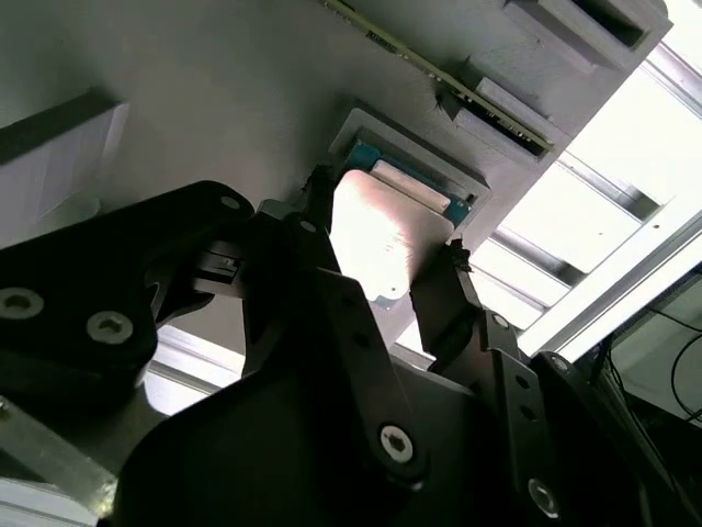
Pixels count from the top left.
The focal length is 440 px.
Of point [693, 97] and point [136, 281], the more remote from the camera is point [693, 97].
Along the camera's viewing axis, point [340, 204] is 14.0 cm out.
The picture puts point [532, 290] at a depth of 20.1 cm.
